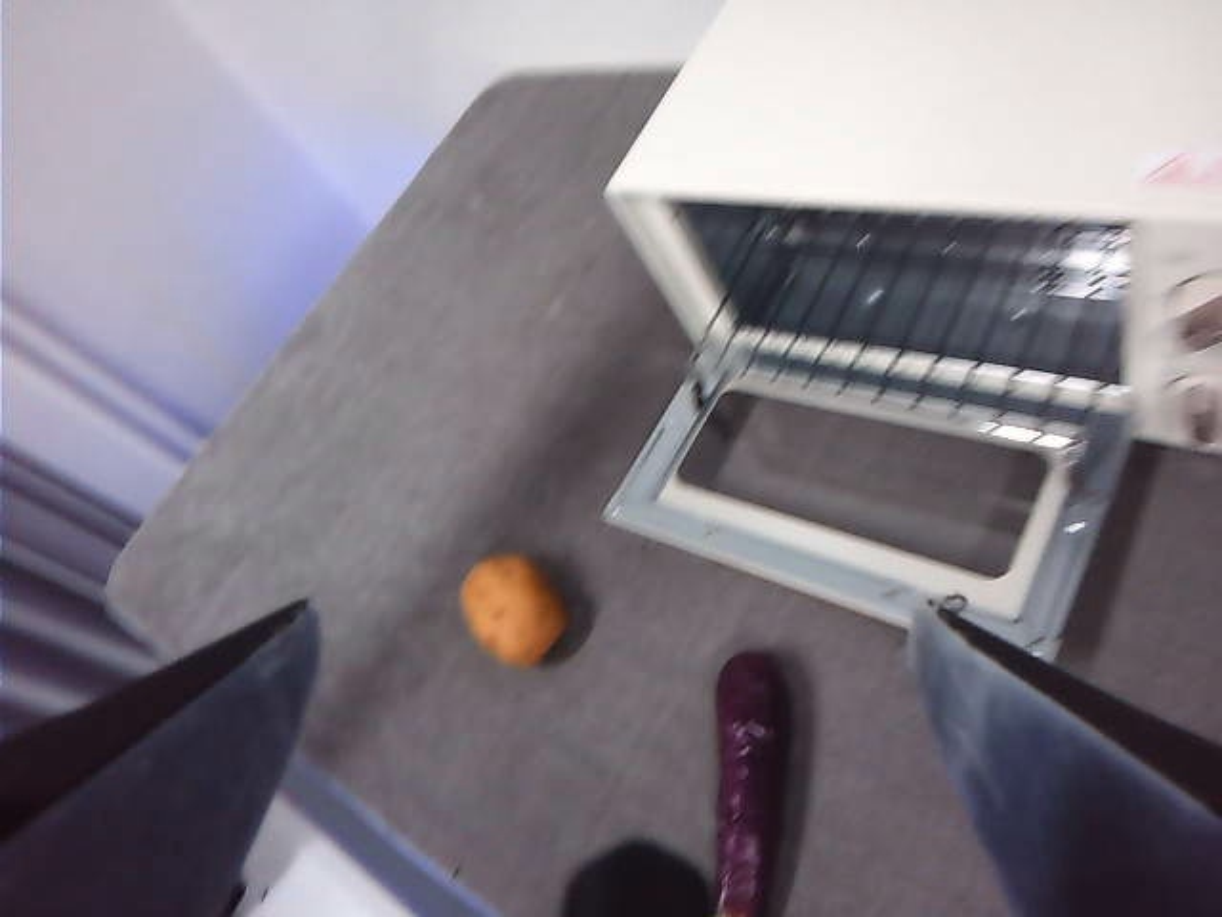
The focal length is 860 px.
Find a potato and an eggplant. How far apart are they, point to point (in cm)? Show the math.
Potato: pixel (516, 616), depth ≈ 57.6 cm
Eggplant: pixel (753, 698), depth ≈ 49.7 cm
Difference in the image plane ≈ 15.0 cm
Depth difference = 57.6 - 49.7 = 7.9 cm
Total distance = √(difference in the image plane² + depth difference²) = √(15.0² + 7.9²) = 17.0 cm
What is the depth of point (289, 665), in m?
0.115
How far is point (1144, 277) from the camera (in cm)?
38.8
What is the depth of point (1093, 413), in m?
0.501
